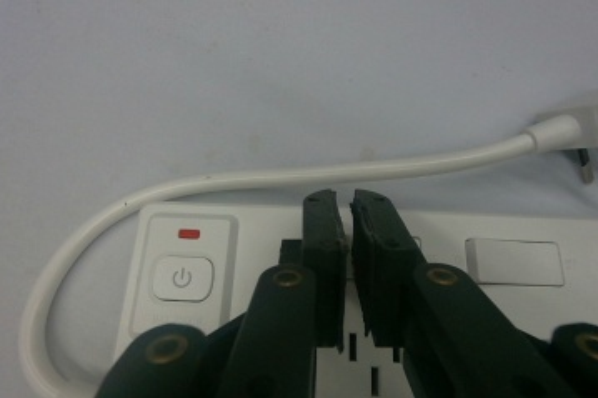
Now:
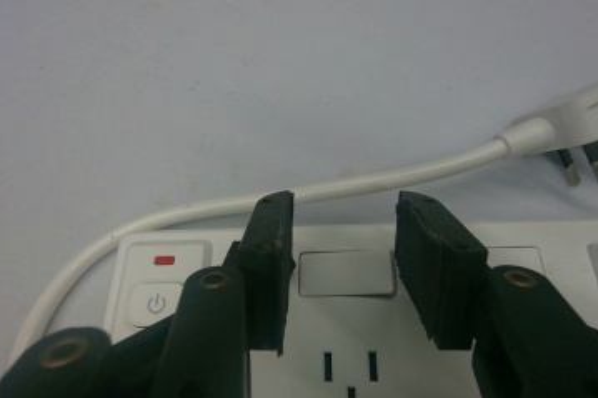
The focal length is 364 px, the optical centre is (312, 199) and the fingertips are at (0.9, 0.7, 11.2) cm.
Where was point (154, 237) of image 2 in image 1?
[176, 209]
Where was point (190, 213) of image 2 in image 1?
[209, 185]
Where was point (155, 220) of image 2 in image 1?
[172, 190]
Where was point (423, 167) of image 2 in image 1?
[449, 157]
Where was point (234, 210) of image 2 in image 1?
[253, 185]
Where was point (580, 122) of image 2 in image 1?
out of view
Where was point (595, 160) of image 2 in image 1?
out of view
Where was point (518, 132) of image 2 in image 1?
[546, 128]
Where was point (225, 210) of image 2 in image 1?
[245, 184]
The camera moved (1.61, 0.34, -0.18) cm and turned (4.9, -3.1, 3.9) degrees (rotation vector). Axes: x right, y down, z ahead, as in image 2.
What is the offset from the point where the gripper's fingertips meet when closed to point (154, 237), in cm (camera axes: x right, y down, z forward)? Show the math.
In image 1: (176, 209)
Lens distortion: small
Corrected for the turn = (176, 209) rotated by (-4.9, 3.1, -3.9) degrees = (199, 248)
Disparity in x = 199 - 154 = 45 px
Pixels from centre = 199 - 312 = -113 px
Depth = (focal length * move right - pixels from centre * move ahead) / disparity = (364 * 1.61 - (-113) * (-0.18)) / 45 = (586.04 - 20.34) / 45 = 565.7 / 45 = 12.6 cm
Right of the camera = (x - centre x) * depth / focal length = (154 - 312) * 12.6 / 364 = -5.5 cm
Down from the camera = (y - centre y) * depth / focal length = (237 - 199) * 12.6 / 364 = 1.3 cm
Offset = (right, down, depth) - fingertips = (-5.5, 1.3, 12.6) - (0.9, 0.7, 11.2) = (-6.4, 0.6, 1.4) cm
If I closed now, would that point be between the fingertips? no
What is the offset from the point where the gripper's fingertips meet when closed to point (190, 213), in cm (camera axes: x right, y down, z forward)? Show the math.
In image 1: (209, 185)
Lens distortion: small
Corrected for the turn = (209, 185) rotated by (-4.9, 3.1, -3.9) degrees = (230, 222)
Disparity in x = 230 - 190 = 40 px
Pixels from centre = 230 - 312 = -82 px
Depth = (focal length * move right - pixels from centre * move ahead) / disparity = (364 * 1.61 - (-82) * (-0.18)) / 40 = (586.04 - 14.76) / 40 = 571.28 / 40 = 14.3 cm
Right of the camera = (x - centre x) * depth / focal length = (190 - 312) * 14.3 / 364 = -4.8 cm
Down from the camera = (y - centre y) * depth / focal length = (213 - 199) * 14.3 / 364 = 0.6 cm
Offset = (right, down, depth) - fingertips = (-4.8, 0.6, 14.3) - (0.9, 0.7, 11.2) = (-5.7, -0.1, 3.1) cm
If I closed now, would that point be between the fingertips? no
